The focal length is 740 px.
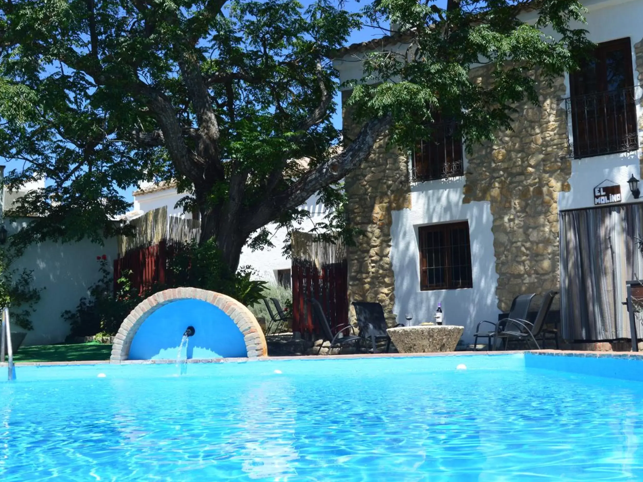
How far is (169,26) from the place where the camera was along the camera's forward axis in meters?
10.5

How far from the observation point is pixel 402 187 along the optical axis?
13131 mm

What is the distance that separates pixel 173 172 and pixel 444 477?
39.7ft

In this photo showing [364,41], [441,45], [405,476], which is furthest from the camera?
[364,41]

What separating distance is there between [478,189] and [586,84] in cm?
239

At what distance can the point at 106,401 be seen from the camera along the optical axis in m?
6.45

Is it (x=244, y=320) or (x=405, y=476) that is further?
(x=244, y=320)

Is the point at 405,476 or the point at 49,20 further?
the point at 49,20

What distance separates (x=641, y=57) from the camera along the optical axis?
11.1m

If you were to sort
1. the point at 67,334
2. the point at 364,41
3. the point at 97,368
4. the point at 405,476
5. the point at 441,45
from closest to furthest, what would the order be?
the point at 405,476 → the point at 97,368 → the point at 441,45 → the point at 364,41 → the point at 67,334

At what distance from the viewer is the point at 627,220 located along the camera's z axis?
10.9 m

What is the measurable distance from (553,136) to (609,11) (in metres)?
2.09

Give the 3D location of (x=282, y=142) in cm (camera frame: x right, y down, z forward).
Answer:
(-58, -149, 1111)

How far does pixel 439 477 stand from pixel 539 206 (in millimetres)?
9352

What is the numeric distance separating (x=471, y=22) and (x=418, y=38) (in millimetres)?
1253

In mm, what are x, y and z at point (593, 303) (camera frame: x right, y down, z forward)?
(4132, 947, 11071)

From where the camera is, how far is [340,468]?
3.32 metres

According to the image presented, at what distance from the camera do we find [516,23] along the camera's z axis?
36.2 ft

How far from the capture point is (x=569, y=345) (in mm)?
11294

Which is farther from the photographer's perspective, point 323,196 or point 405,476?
point 323,196

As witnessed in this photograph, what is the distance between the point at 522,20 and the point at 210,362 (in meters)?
7.55

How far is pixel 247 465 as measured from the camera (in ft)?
11.4

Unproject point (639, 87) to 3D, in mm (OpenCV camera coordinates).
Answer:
(4827, -2332, 11077)
